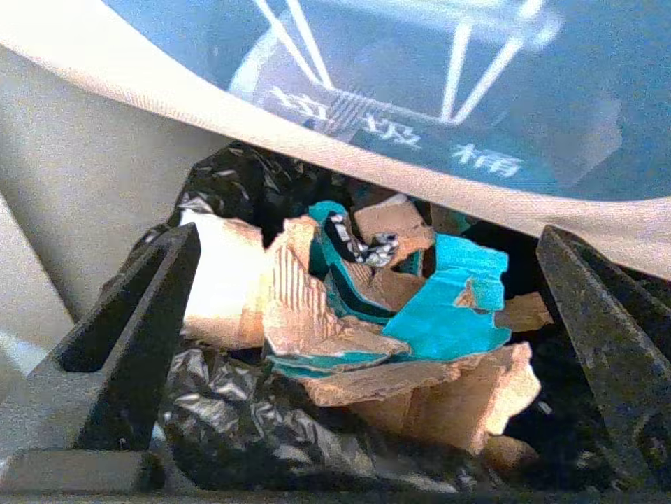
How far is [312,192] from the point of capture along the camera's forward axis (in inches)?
13.74

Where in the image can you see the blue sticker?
[444,85]

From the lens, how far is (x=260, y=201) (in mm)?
315

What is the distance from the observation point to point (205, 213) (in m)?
0.272

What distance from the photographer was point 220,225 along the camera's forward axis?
269mm
